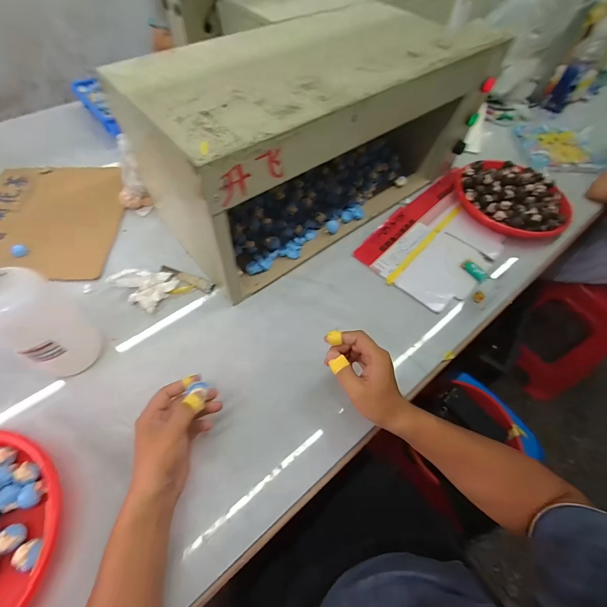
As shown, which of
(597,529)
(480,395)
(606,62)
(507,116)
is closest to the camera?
(597,529)

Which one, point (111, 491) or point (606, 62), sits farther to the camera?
point (606, 62)

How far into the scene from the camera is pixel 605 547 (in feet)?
1.124

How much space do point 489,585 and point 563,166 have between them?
889mm

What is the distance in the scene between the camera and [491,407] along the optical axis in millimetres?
737

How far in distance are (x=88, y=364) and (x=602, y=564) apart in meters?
0.716

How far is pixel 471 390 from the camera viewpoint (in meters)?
0.759

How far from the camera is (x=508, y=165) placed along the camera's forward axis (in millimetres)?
750

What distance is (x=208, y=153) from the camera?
0.358 metres

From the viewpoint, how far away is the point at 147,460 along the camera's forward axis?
36.4 centimetres

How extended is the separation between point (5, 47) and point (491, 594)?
2595 millimetres

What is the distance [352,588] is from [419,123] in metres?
0.841

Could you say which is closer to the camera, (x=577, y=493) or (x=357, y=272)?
(x=577, y=493)

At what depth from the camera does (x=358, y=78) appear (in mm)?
463

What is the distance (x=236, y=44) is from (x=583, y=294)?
1.135 metres

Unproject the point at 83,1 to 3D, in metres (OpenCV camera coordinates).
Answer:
(-0.986, -1.356, 1.431)

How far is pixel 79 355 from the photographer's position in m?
0.507

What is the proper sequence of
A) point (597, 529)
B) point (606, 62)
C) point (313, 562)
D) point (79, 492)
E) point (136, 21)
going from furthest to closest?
point (136, 21)
point (606, 62)
point (313, 562)
point (79, 492)
point (597, 529)

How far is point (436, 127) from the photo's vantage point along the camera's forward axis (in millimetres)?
681

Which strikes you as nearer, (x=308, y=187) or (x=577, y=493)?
(x=577, y=493)

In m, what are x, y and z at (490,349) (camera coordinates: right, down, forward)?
(0.589, 0.144, 1.007)

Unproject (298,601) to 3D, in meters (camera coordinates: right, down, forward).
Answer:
(-0.007, 0.438, 0.470)

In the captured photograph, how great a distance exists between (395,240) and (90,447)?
2.060 ft
